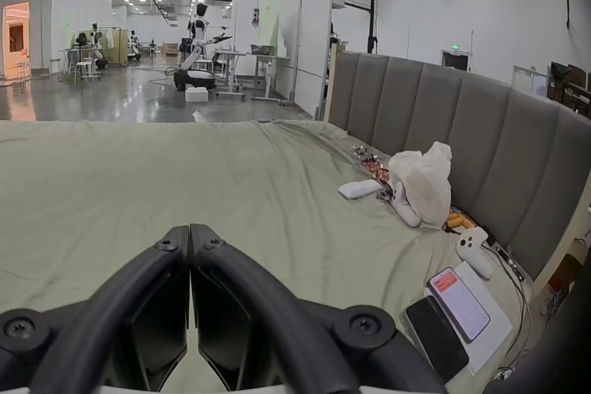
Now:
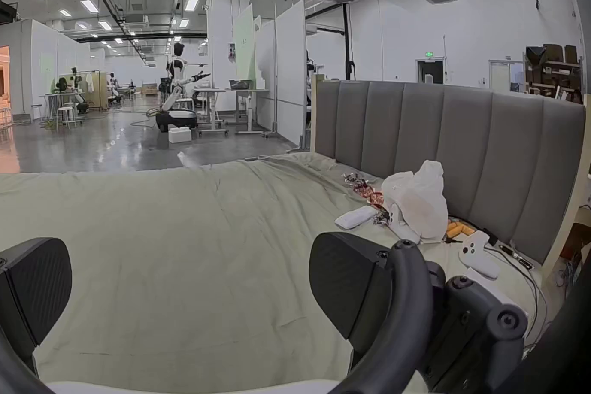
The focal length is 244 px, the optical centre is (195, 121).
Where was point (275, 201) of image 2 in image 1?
[281, 162]
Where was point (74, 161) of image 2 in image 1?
[90, 114]
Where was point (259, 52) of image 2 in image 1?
[283, 19]
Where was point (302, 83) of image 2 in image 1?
[323, 55]
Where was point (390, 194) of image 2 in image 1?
[397, 171]
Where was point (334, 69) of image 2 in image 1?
[356, 44]
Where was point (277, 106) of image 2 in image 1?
[296, 75]
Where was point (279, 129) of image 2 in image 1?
[296, 98]
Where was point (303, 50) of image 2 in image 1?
[327, 22]
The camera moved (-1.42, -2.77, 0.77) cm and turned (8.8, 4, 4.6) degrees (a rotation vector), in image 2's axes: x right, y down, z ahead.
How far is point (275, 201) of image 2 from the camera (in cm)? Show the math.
Same point in image 1: (281, 162)
Lens distortion: small
Without the rotation = (281, 162) rotated by (-8.8, -4, -4.6) degrees = (270, 194)
Parallax in y = 194 − 201 = -7 px, too small to triangulate
Depth by eye ≈ 67.4 cm
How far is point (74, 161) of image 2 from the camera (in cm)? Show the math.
Same point in image 1: (90, 114)
Lens distortion: too large to triangulate
Depth by eye ≈ 274.1 cm
